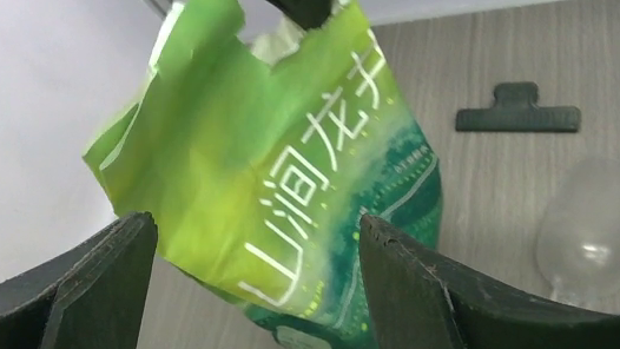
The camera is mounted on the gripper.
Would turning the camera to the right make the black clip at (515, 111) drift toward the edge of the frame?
No
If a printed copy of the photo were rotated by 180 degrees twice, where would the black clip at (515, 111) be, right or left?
Right
